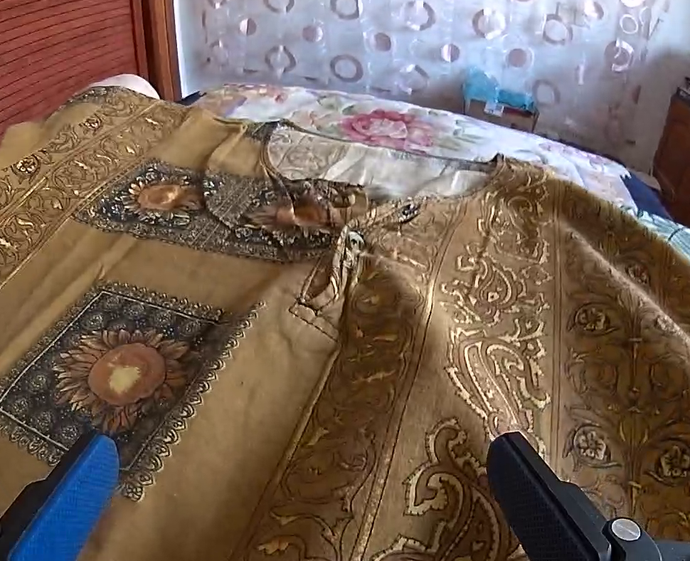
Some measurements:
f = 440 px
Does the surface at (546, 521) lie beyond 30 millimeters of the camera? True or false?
true
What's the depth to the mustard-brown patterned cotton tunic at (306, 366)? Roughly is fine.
172 millimeters
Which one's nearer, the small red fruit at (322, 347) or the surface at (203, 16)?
I don't see a small red fruit.
